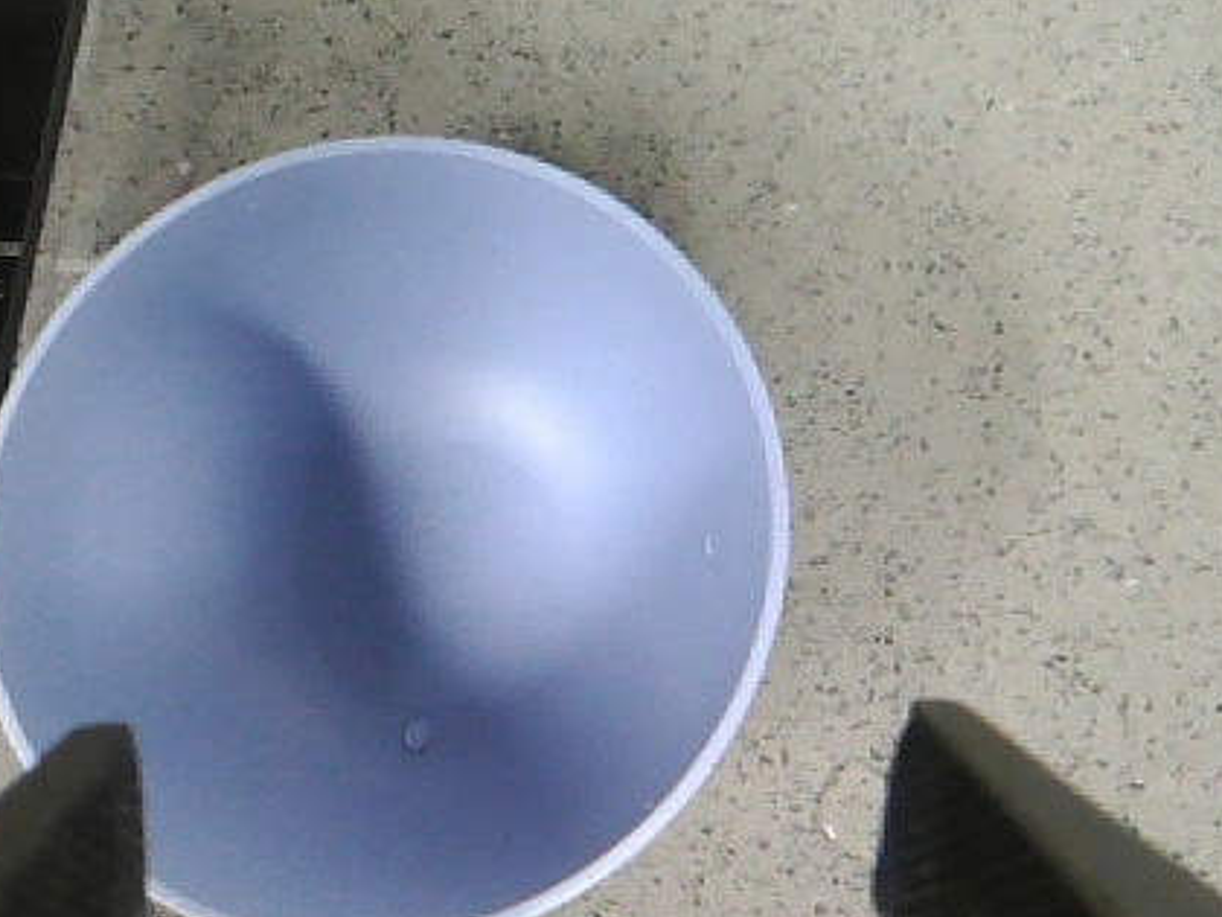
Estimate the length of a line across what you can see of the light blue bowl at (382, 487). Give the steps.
Actual size: about 14.8 cm
Edge pixels: (113, 252), (657, 831)
Size in the image = sqrt((657 - 113)^2 + (831 - 252)^2) = 794 px
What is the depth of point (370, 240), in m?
0.291
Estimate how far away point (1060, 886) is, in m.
0.085
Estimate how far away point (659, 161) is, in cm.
35.0
